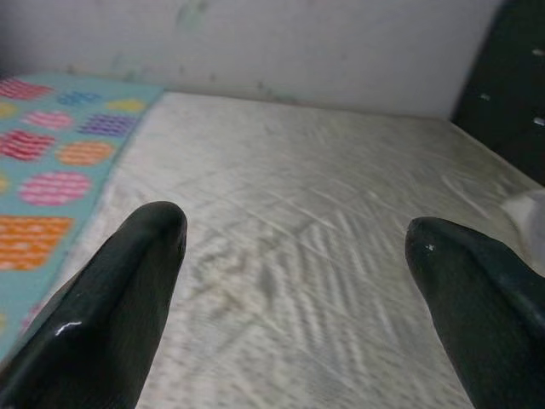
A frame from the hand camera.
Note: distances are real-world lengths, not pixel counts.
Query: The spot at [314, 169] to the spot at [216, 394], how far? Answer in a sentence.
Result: Measured in 3D, the distance from the spot at [314, 169] to the spot at [216, 394] is 64.0 cm.
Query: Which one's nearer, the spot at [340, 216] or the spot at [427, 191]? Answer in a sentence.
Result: Out of the spot at [340, 216] and the spot at [427, 191], closest to the camera is the spot at [340, 216].
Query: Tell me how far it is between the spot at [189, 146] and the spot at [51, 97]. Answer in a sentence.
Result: The spot at [189, 146] and the spot at [51, 97] are 50.3 cm apart.
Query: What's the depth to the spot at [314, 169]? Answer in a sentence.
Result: The camera sees the spot at [314, 169] at a depth of 94.0 cm.
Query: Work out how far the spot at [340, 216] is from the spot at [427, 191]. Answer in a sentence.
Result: Between the spot at [340, 216] and the spot at [427, 191], the distance is 32.3 cm.
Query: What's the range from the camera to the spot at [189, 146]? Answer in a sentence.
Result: In camera coordinates, the spot at [189, 146] has a depth of 95.0 cm.
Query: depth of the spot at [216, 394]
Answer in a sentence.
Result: From the lens, the spot at [216, 394] is about 42.0 cm away.
